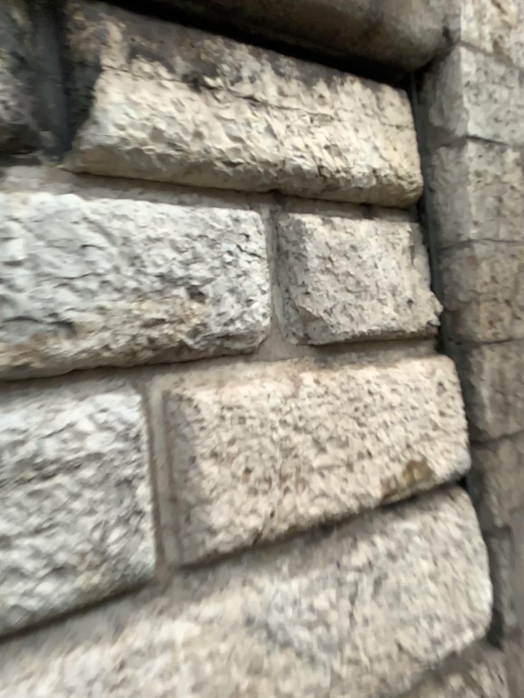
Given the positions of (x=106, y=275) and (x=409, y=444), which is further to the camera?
(x=409, y=444)

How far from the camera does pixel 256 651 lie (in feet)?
4.09

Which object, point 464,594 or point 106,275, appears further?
point 464,594

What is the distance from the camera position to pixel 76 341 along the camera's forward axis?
1107 mm

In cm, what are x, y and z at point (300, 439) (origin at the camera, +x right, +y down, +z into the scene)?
(9, 23, 137)

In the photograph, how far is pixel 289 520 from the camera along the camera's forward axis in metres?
1.35

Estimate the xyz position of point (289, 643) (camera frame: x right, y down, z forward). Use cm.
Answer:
(6, 68, 130)

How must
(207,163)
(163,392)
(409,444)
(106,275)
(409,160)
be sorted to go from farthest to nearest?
(409,160)
(409,444)
(207,163)
(163,392)
(106,275)

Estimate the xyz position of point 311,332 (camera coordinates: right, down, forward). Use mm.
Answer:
(132, -23, 1517)

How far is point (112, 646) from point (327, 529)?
0.60 m

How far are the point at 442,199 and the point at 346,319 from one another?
61cm

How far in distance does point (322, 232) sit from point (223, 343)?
0.42 metres

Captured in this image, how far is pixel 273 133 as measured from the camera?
1.46 meters

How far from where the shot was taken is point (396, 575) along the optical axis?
1.51 meters

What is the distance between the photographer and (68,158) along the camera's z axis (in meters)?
1.23

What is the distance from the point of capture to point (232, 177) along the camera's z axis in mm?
1416

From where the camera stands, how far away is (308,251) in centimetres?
149

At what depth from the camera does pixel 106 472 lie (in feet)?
3.57

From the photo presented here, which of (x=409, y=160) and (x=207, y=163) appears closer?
(x=207, y=163)

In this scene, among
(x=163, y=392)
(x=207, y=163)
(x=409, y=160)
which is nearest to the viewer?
(x=163, y=392)

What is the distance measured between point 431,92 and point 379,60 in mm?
204

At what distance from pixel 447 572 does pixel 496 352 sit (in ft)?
2.14

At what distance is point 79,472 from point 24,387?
7.9 inches
